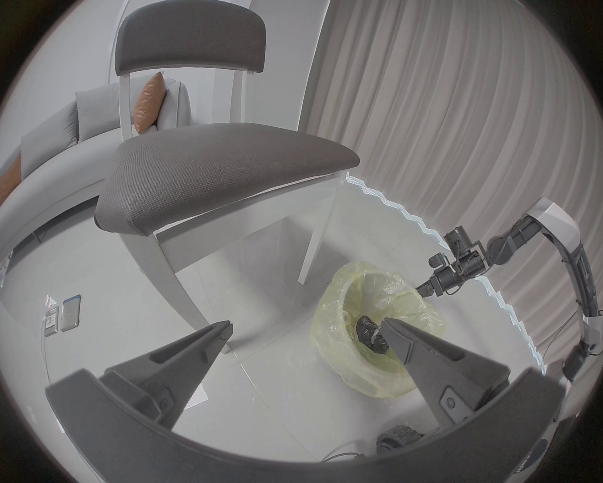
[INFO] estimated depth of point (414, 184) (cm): 115.5
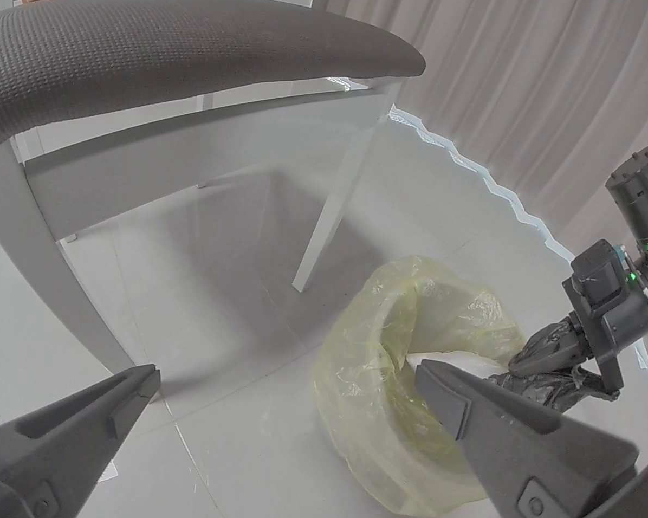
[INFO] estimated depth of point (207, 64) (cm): 8.9
